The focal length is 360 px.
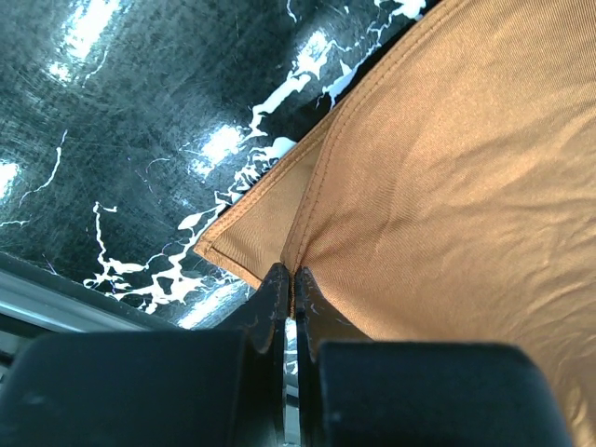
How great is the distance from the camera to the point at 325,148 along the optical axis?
0.512 feet

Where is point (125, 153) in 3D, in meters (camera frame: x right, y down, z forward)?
(-0.081, -0.034, 0.169)

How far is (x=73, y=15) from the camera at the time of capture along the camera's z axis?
132 millimetres

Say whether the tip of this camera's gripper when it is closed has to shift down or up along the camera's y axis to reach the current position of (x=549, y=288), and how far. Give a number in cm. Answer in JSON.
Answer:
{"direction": "down", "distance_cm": 2.6}

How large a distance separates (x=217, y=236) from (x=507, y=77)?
0.540ft

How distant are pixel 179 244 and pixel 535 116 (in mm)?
200

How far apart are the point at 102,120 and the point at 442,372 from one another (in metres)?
0.171

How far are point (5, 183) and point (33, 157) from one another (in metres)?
0.022

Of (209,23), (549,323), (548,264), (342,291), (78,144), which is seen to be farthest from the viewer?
(549,323)

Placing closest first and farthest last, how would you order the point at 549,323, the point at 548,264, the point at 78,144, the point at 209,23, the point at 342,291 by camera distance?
the point at 209,23
the point at 78,144
the point at 342,291
the point at 548,264
the point at 549,323

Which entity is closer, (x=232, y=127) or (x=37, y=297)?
(x=232, y=127)

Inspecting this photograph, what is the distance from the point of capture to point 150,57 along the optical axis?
0.472 feet

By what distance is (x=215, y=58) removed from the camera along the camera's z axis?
0.147 metres

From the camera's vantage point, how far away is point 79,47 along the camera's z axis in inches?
5.46

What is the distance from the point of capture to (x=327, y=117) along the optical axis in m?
0.169

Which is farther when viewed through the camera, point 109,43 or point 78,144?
point 78,144

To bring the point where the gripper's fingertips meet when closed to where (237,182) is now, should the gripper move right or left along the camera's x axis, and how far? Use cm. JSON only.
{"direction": "left", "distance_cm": 3.0}

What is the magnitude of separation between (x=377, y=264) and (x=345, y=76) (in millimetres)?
109

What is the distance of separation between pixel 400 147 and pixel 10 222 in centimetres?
20.2

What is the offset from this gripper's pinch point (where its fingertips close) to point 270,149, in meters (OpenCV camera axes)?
(-0.012, -0.057, 0.027)

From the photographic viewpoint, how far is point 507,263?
24.3 cm

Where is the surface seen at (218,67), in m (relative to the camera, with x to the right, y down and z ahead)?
(-0.033, -0.066, 0.149)

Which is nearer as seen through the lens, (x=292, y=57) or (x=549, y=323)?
(x=292, y=57)

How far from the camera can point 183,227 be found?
200 mm

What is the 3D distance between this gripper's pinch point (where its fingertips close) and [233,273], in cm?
8.0

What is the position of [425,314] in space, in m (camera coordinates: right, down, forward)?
(0.086, 0.060, 0.248)

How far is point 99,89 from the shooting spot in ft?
0.490
